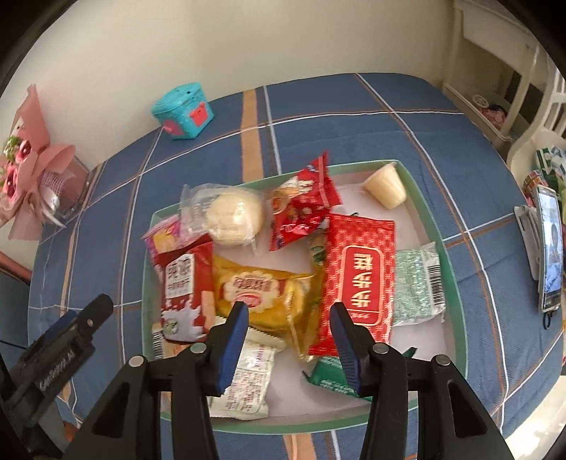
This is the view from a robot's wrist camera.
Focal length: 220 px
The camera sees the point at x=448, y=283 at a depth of 150 millimetres.
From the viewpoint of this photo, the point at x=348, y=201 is 220 millimetres away.
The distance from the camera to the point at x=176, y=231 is 187 millimetres.
